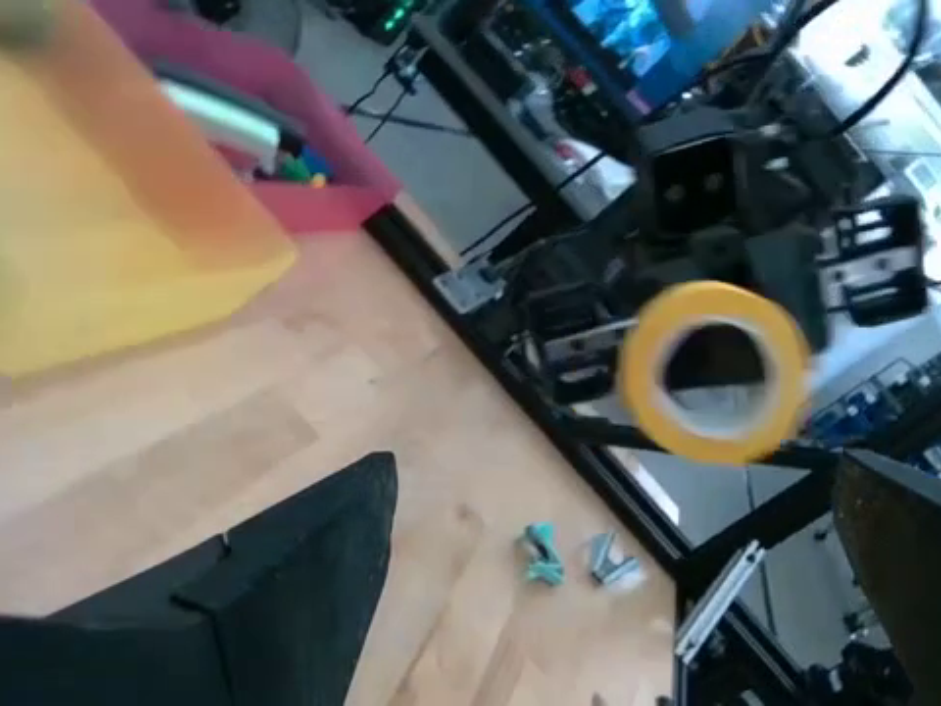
jaw alignment to the yellow tape roll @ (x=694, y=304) - 3.6 cm to the right / 0.2 cm up
fingertips to the yellow tape roll along approach axis - 10.3 cm
